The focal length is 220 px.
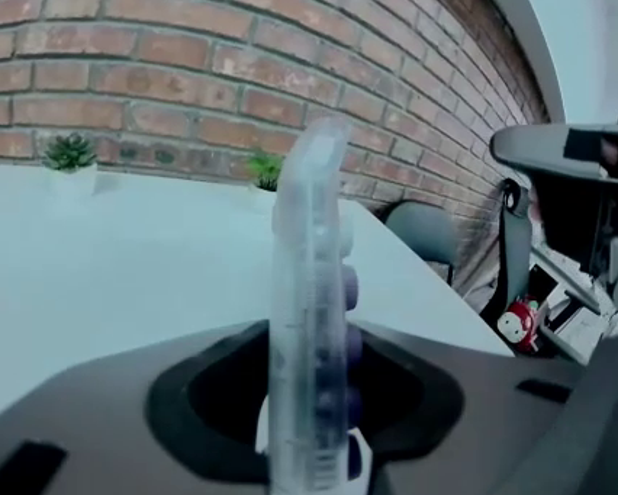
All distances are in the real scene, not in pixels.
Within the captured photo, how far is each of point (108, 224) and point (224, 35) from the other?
0.312 metres

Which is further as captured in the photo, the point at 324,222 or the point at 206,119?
the point at 206,119

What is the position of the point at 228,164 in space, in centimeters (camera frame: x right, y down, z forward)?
(-14.4, -14.6, 35.5)

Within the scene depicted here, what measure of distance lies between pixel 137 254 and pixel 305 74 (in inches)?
14.48

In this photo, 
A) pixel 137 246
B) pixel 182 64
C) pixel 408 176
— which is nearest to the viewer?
pixel 137 246

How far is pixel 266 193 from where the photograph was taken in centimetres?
30.2

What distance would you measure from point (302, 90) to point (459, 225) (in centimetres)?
88.3

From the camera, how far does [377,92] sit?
367 millimetres

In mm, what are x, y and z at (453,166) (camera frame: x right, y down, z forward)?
(467, -248, 601)

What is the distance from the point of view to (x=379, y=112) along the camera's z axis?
0.398 metres

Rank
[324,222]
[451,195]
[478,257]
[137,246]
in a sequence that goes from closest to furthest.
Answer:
[324,222] → [137,246] → [451,195] → [478,257]

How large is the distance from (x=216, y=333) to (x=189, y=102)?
0.353 meters

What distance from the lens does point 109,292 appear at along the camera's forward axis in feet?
0.498

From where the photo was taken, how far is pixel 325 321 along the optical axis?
0.227 feet

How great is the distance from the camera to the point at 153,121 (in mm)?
259

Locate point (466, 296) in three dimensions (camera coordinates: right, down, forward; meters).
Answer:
(1.407, 0.476, 1.748)

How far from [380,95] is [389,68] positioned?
5.8 centimetres

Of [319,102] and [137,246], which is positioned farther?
[319,102]

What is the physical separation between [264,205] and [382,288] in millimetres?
203

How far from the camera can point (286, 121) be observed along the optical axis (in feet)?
1.131

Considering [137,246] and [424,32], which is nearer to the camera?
[137,246]

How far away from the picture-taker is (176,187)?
1.018ft

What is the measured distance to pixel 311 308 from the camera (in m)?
0.068
